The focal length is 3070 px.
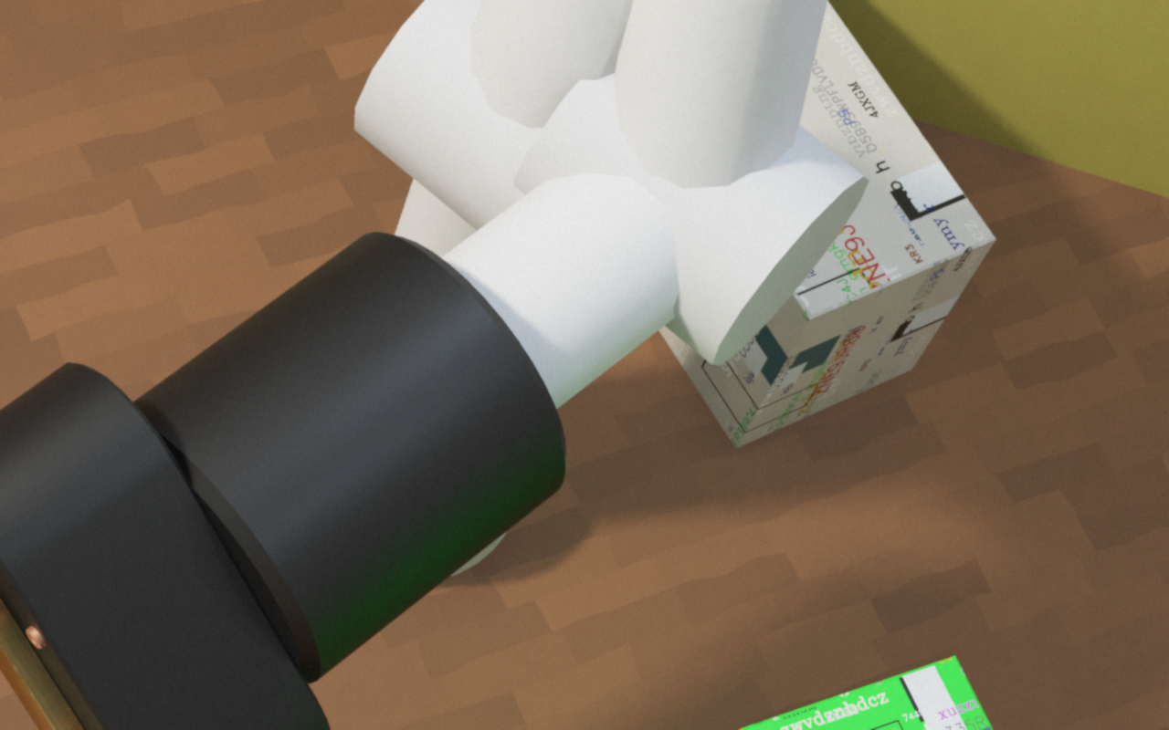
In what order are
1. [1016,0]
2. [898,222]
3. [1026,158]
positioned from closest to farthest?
[898,222] → [1016,0] → [1026,158]

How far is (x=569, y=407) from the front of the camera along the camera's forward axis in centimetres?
92.8

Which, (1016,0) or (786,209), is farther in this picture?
(1016,0)

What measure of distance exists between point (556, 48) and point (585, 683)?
0.248 metres

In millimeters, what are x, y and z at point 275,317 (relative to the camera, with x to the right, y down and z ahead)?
(-68, -10, 671)

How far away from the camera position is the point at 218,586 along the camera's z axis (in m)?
0.649

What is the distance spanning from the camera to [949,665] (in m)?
0.708

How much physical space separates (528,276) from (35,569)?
0.433 ft

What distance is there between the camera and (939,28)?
0.974 metres

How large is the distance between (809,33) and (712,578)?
0.887ft

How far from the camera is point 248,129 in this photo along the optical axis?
37.46 inches

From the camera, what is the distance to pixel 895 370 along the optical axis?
0.954 m

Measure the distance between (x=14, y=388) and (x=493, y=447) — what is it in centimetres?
26.7

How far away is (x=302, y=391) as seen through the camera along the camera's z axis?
0.652m

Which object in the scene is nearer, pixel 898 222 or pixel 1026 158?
pixel 898 222

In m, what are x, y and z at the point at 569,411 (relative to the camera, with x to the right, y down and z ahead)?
(-0.005, 0.014, 0.927)

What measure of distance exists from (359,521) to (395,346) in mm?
39

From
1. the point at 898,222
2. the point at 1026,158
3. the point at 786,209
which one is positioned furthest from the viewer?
the point at 1026,158

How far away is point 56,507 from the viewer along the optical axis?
2.058 ft

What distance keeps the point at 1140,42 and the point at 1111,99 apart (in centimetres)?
3.0

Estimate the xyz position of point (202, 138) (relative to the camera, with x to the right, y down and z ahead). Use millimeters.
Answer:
(-118, -70, 946)

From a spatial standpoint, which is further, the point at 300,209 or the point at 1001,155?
the point at 1001,155

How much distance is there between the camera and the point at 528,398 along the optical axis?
0.667 meters
